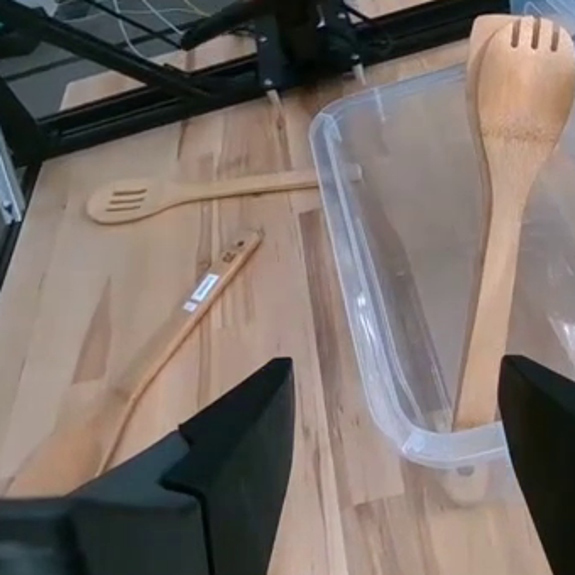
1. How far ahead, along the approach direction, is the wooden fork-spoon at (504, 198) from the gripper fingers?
0.235 meters along the approach axis.
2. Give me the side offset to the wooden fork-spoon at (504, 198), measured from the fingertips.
Roughly 0.081 meters to the right for the wooden fork-spoon at (504, 198).
